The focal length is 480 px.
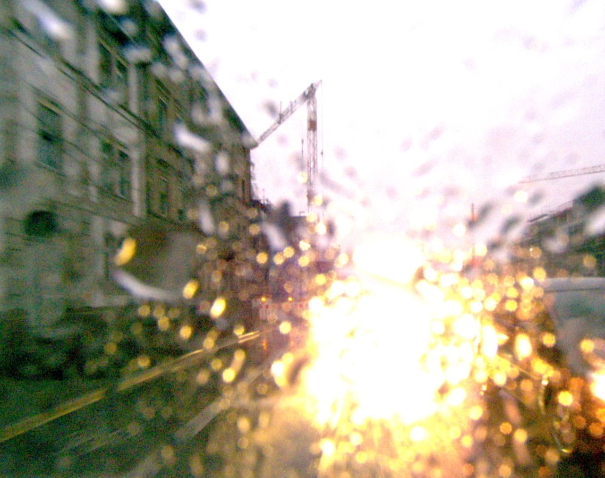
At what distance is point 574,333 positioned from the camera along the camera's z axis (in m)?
5.63

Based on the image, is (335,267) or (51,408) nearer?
(51,408)

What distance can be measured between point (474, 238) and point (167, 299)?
30.7m

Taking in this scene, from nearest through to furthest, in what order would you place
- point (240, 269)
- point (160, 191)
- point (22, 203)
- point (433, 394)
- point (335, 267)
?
point (433, 394) → point (22, 203) → point (160, 191) → point (240, 269) → point (335, 267)

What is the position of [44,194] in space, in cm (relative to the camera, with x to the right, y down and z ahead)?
(-775, -122, 1615)

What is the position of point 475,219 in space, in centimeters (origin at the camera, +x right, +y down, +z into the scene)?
(1672, -170, 4491)

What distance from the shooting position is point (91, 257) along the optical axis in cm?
1829

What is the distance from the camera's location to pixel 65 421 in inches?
264

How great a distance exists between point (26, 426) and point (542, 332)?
21.9 ft

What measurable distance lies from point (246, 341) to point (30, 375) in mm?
8906

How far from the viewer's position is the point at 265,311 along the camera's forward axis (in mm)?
28920

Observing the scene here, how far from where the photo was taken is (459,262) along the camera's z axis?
163ft

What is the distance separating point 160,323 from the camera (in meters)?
23.0

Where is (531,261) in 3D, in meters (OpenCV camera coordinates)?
(14.74, 1.48, 29.43)

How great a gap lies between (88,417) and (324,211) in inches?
2012

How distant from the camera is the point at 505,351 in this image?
534 centimetres

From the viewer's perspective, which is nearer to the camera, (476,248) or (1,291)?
(1,291)

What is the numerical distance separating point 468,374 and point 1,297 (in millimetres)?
12513

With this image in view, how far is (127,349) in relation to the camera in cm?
1058

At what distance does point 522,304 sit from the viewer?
5401 millimetres

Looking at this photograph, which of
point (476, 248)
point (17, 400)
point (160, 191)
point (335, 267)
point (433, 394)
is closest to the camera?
point (433, 394)

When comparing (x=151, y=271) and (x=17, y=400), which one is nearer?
(x=17, y=400)

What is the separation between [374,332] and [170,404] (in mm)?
8164
